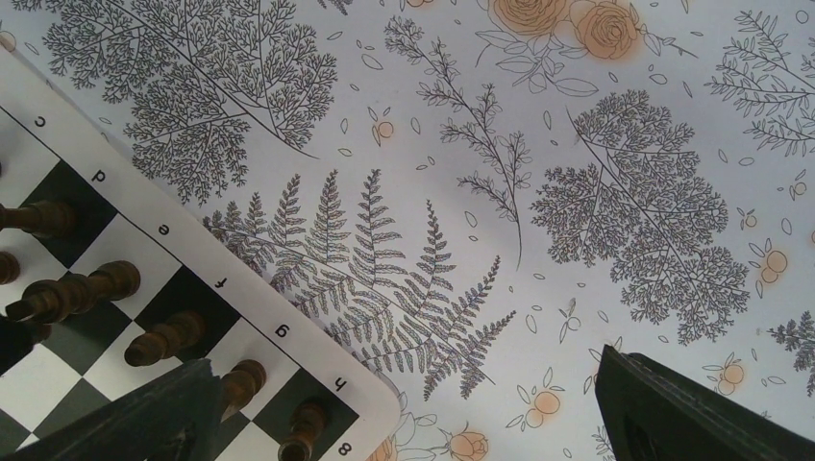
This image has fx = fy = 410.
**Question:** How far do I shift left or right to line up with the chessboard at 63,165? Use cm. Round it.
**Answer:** Left by 17 centimetres.

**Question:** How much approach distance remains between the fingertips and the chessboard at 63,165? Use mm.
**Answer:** About 110 millimetres.

